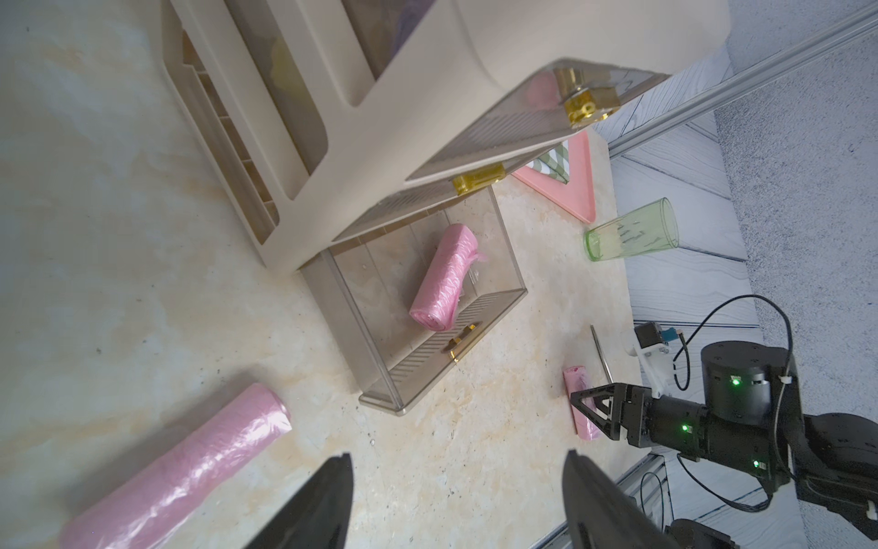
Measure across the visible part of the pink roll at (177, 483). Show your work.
Real span: about 3.2 cm
Edges: (159, 458), (195, 507)
Span in the image = sqrt((195 - 159)^2 + (507 - 458)^2) = 61 px
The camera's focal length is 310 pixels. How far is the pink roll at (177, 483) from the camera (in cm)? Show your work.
Depth = focal length * real span / span in the image = 310 * 3.2 / 61 = 16.3 cm
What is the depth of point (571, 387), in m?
0.462
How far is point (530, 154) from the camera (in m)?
0.229
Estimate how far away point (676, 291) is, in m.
0.708
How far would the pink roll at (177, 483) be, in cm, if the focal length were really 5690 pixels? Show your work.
Depth = focal length * real span / span in the image = 5690 * 3.2 / 61 = 298.5 cm
